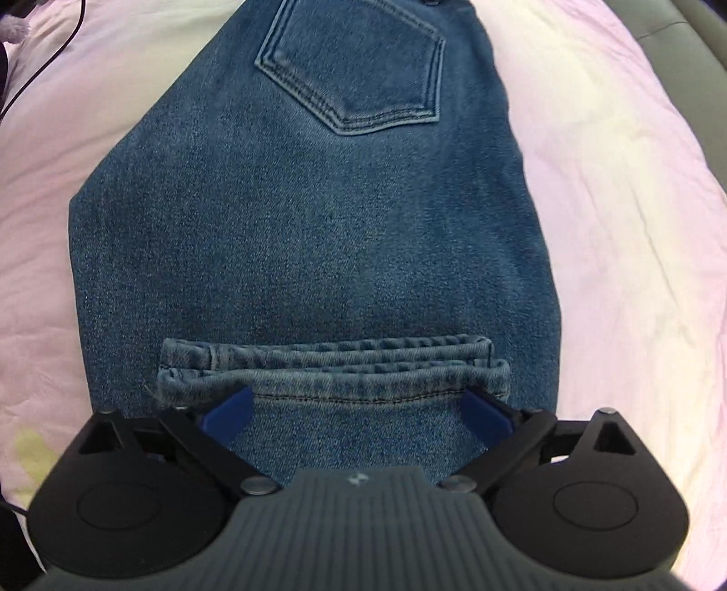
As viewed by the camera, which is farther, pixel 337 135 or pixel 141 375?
pixel 337 135

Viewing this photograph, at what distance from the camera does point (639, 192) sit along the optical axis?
256 mm

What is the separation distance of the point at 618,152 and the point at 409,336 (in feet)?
1.084

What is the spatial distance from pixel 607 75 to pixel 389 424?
0.533 metres

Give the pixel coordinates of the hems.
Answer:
(336,364)

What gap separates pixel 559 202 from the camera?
22.3 centimetres

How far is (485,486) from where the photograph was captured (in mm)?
57

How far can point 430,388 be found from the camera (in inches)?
5.71

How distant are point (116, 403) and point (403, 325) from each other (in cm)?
15.2

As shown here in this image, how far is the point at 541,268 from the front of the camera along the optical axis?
0.200 m

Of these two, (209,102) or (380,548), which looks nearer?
(380,548)

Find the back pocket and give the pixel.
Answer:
(359, 64)

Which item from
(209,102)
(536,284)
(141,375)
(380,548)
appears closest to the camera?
(380,548)

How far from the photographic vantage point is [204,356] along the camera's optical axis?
0.139 metres

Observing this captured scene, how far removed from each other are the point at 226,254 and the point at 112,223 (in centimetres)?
7.1

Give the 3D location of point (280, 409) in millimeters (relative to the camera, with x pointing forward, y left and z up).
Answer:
(137, 36, -47)

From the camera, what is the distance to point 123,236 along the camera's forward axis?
0.142 meters

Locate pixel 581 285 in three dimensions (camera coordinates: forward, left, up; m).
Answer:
(0.212, -0.162, 0.012)

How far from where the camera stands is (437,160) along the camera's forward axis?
0.668ft
